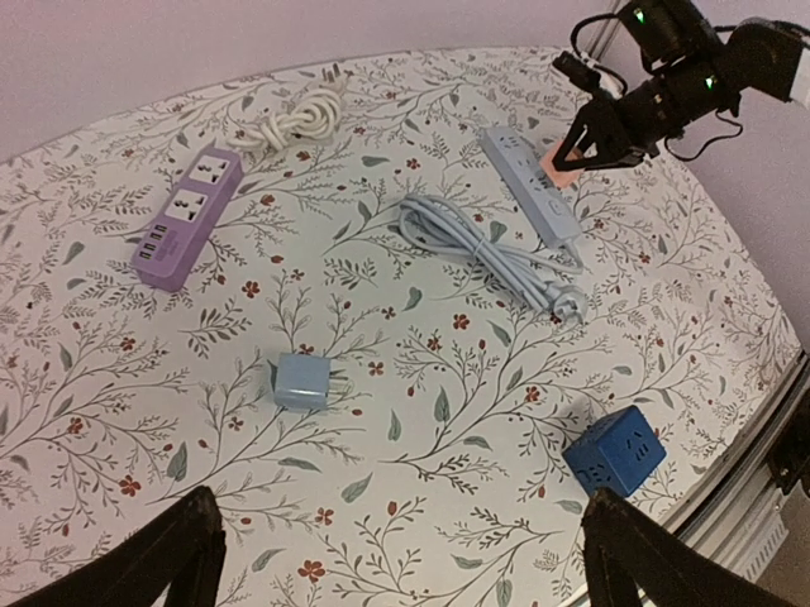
Operator: Determine if the purple power strip sits right or left of the dark-blue cube socket in the picture. Return JSON.
Robot: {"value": "left"}
Operator: Relative to the purple power strip, is the dark-blue cube socket up or down in the image? Return JSON.
Robot: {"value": "down"}
Operator: Would the fingertips end up short of the dark-blue cube socket if the gripper moved forward exactly 0.4m? Return JSON.
Robot: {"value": false}
Operator: Would a 0.4m advance along the gripper axis move the fingertips beyond the level of the purple power strip? Return JSON.
Robot: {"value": true}
